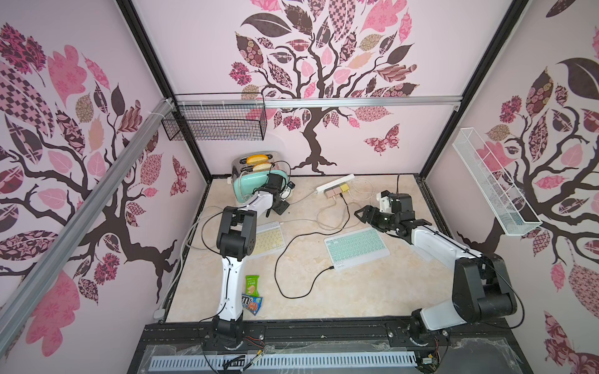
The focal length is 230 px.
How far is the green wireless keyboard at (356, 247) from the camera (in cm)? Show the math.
Edges: (352, 231), (361, 263)
Real span ≈ 14.5 cm
Span in the image = √((361 - 352)² + (263 - 231)²) = 33 px
Distance = focal length × real span / span in the image = 230 × 14.5 / 33 = 101.1 cm
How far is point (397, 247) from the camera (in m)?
0.96
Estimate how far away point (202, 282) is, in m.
0.88
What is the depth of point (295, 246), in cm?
97.4
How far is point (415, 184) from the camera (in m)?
1.20
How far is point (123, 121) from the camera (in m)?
0.70
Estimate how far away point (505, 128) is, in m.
0.77
